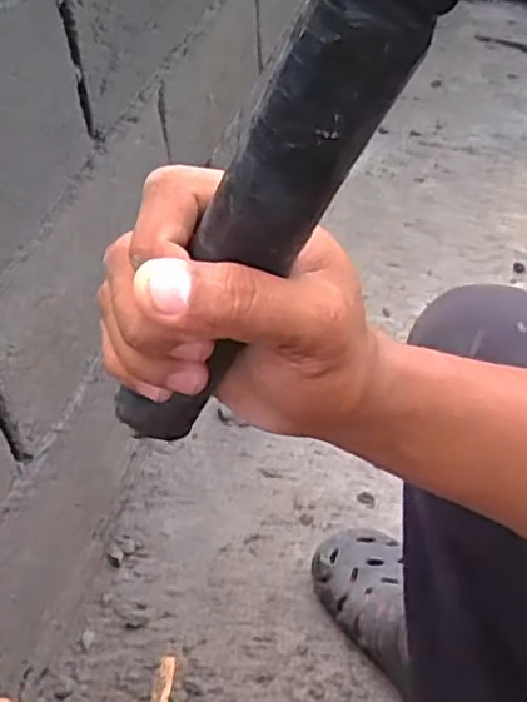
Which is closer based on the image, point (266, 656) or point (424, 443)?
point (424, 443)

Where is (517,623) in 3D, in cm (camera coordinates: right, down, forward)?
(18.2, 19.2, 58.2)

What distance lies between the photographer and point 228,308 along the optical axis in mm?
236

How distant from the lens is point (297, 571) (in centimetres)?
95.5

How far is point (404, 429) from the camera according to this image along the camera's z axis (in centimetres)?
32.2

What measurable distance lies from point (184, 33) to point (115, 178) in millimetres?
244

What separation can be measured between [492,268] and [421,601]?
31.93 inches

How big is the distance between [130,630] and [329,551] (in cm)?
24.0

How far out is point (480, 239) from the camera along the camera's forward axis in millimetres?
1399

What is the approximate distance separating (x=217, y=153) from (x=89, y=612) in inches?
24.98

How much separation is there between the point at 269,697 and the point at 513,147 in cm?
124.4

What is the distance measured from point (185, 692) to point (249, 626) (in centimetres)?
9.8

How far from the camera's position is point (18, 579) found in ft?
2.461

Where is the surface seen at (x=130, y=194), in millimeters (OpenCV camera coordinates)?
(-147, -174, 827)

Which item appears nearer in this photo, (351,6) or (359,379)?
(351,6)

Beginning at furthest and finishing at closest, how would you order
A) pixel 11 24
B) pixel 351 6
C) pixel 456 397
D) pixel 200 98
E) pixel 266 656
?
pixel 200 98 > pixel 266 656 > pixel 11 24 > pixel 456 397 > pixel 351 6

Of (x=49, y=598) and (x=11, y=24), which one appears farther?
(x=49, y=598)

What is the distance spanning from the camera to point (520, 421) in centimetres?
33.8

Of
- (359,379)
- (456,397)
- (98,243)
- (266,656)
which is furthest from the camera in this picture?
(266,656)

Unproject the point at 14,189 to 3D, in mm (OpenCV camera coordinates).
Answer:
(-204, -132, 610)

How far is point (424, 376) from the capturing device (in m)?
0.321

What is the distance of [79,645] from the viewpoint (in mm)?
895

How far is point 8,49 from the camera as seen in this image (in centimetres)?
55.9
